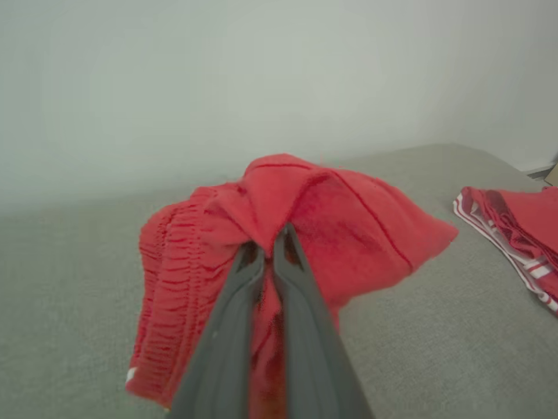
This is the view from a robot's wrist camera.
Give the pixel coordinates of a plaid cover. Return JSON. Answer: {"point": null}
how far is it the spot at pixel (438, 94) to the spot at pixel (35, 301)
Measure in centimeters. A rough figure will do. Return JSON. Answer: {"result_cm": 78}
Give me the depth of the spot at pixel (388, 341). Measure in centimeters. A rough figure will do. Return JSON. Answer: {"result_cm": 23}
